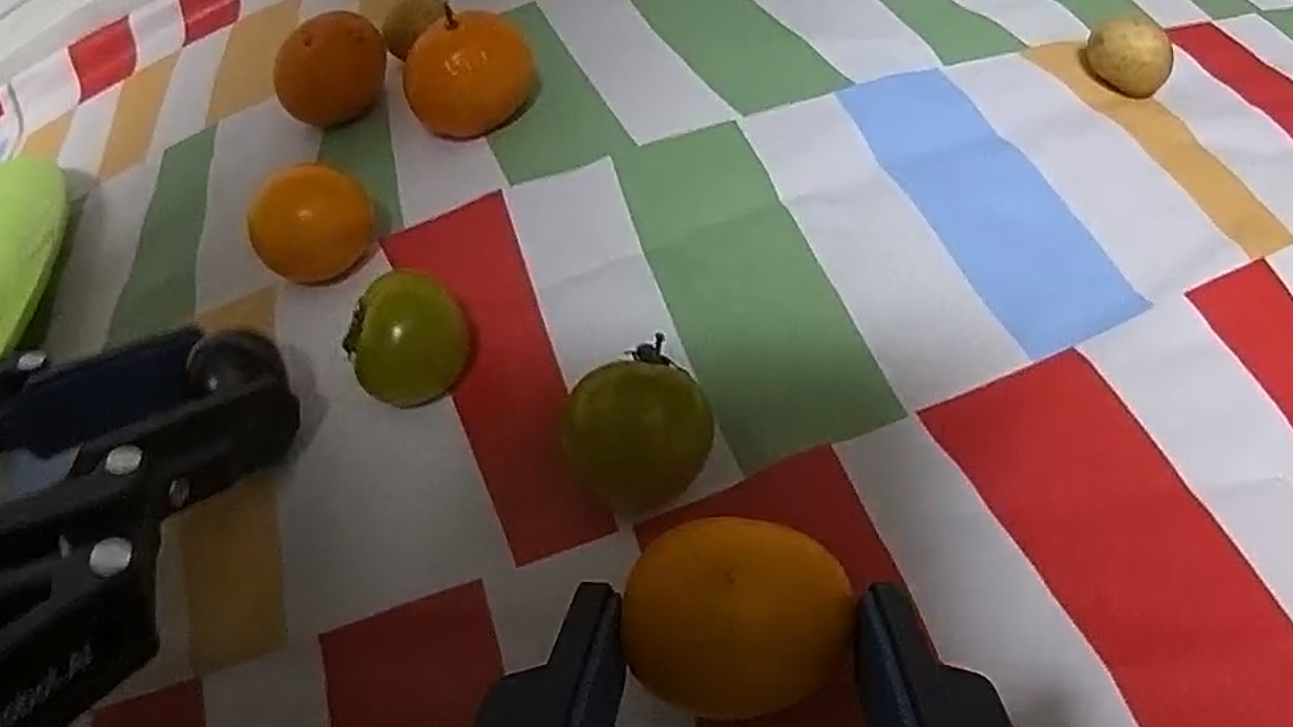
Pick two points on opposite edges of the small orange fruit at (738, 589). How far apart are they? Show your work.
Actual span ~ 2.9 cm
Edges: (732, 717), (742, 518)
Span in pixels = sqrt((742 - 732)**2 + (717 - 518)**2) = 199 px
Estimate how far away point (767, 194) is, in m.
0.207
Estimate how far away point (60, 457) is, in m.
0.131
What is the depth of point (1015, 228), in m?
0.196
